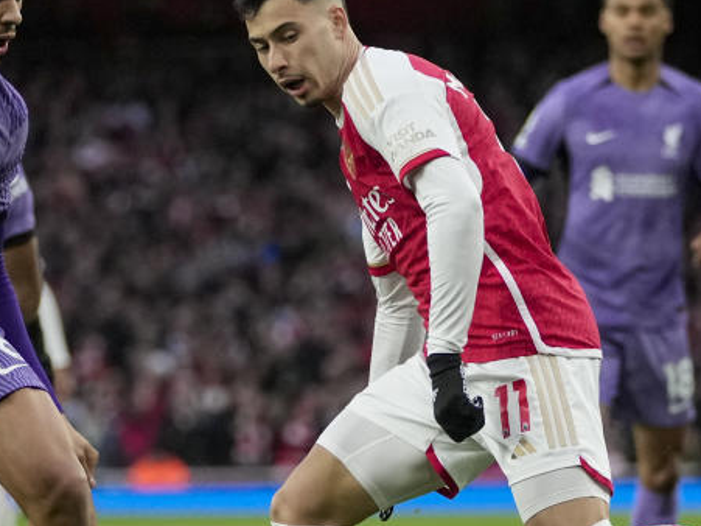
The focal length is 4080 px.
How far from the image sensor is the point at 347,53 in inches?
442

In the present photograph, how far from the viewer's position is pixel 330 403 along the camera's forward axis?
161 feet

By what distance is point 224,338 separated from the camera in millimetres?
53467

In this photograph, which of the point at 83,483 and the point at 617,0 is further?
the point at 617,0

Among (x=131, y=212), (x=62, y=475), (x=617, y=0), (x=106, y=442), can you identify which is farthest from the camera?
(x=131, y=212)

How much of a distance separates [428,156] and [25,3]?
186 ft

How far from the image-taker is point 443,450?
11.1 m

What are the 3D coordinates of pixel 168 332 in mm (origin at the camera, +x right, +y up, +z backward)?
(-2411, -917, -54044)

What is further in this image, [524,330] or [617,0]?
[617,0]

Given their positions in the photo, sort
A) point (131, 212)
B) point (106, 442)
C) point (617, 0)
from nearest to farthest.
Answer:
point (617, 0)
point (106, 442)
point (131, 212)

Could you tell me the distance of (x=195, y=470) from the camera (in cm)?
4952

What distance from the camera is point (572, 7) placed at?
68854mm

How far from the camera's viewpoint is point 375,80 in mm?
10886

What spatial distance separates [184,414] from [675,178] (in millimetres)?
31358

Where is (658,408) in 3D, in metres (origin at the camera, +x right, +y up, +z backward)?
(1.37, -0.65, -18.23)

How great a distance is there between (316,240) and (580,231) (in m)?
39.6

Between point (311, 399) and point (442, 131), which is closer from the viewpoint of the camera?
point (442, 131)

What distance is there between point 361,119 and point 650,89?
7.80 m

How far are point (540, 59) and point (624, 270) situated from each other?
49.1 m

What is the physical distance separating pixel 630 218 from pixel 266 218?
40.9 metres

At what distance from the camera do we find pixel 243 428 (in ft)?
162

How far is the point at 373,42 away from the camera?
228 ft

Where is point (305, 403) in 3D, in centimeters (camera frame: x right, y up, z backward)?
(-54, -170, -4929)
